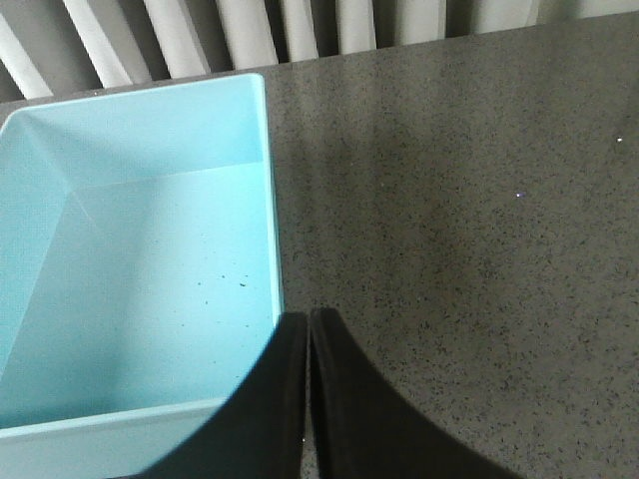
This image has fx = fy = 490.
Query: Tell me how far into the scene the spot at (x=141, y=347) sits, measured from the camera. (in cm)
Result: Maybe 38.5 cm.
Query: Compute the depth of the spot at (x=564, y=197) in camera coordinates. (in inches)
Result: It's roughly 17.5 in from the lens.
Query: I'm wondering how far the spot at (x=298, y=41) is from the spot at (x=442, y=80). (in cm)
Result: Somewhere around 20.2 cm.
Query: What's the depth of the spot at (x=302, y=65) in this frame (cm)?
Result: Around 66.1 cm.
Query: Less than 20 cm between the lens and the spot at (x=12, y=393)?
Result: No
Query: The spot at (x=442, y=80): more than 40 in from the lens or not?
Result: No
